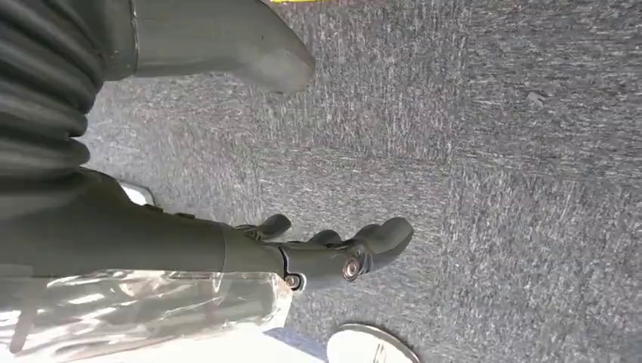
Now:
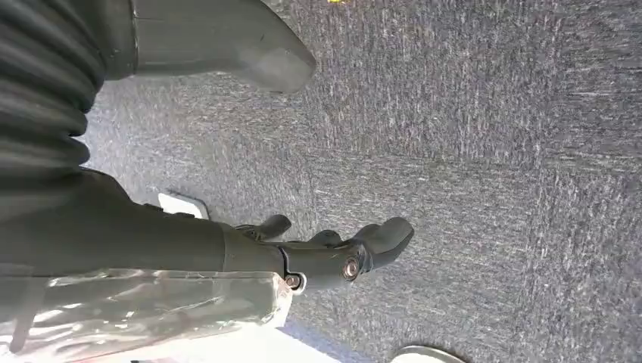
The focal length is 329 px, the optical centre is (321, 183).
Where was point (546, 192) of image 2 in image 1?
[456, 185]
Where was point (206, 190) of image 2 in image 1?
[152, 178]
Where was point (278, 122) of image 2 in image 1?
[224, 113]
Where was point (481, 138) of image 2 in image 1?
[404, 136]
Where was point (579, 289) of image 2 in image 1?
[481, 267]
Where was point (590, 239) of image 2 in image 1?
[489, 225]
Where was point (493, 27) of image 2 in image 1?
[413, 39]
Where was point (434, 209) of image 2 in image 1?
[366, 198]
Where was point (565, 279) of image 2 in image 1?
[471, 259]
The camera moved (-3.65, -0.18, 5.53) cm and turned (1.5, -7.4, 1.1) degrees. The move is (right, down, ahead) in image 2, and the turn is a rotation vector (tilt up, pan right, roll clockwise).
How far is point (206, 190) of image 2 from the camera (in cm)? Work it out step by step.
In image 1: (152, 178)
Lens distortion: small
With the camera's turn undone = (152, 178) rotated by (-1.5, 7.4, -1.1) degrees = (203, 189)
Parallax in x = 203 - 206 = -3 px, too small to triangulate
Estimated depth ≈ 118.6 cm
